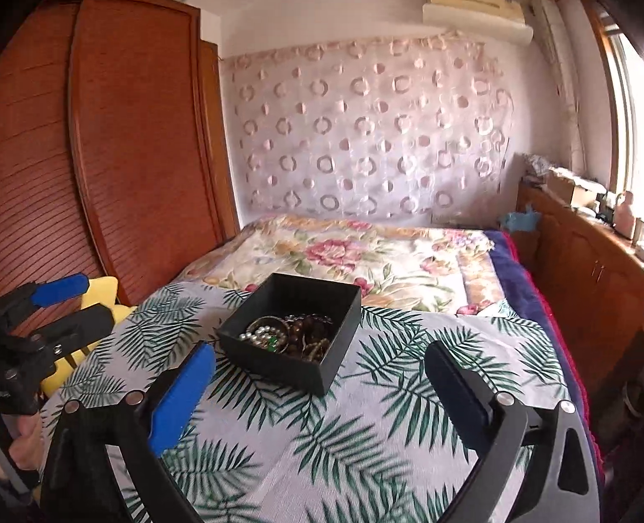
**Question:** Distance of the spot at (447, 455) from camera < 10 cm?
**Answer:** No.

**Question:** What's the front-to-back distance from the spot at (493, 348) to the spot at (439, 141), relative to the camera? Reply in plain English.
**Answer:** 137.9 cm farther.

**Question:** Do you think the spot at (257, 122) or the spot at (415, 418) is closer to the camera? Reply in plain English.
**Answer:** The closer one is the spot at (415, 418).

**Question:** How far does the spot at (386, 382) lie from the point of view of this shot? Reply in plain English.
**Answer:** Roughly 24.3 cm from the viewpoint.

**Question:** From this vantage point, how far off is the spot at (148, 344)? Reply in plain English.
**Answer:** Around 31.2 cm.

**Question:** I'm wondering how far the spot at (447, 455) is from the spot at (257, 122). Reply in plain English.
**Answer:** Best guess: 232.0 cm.

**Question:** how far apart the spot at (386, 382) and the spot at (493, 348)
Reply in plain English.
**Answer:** My estimate is 14.8 cm.

